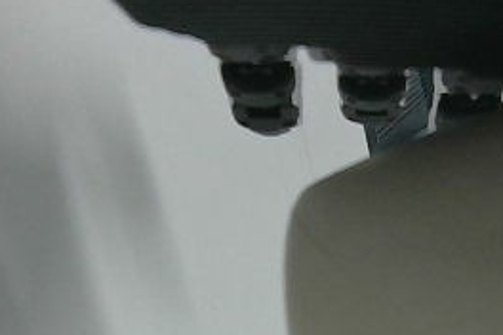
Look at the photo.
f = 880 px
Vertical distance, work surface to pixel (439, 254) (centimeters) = 14.1
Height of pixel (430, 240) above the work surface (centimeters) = 14.0
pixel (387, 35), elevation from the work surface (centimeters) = 14.3
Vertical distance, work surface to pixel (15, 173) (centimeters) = 0.0
